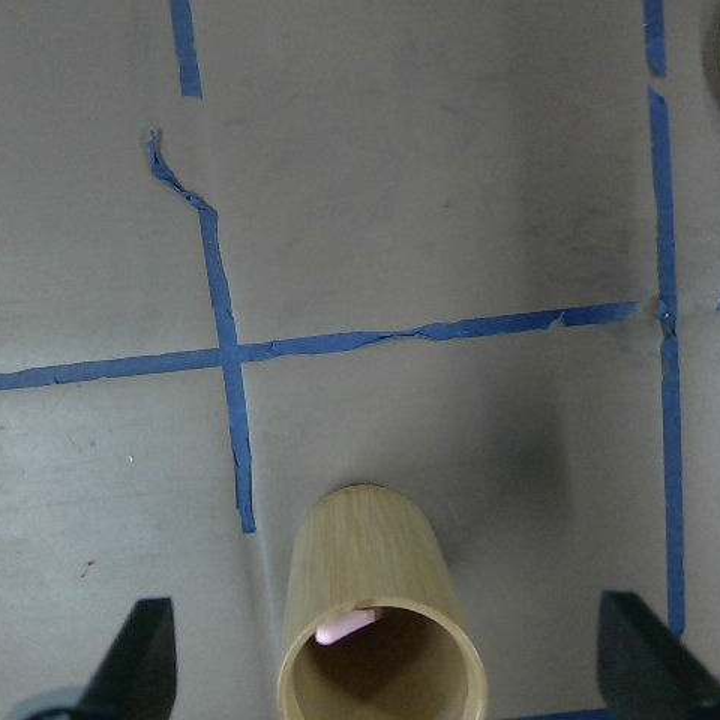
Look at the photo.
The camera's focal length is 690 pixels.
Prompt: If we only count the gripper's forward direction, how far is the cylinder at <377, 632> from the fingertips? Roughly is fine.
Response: 20 centimeters

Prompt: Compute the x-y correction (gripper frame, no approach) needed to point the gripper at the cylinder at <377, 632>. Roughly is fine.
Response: 1 centimeter to the right; 10 centimeters down

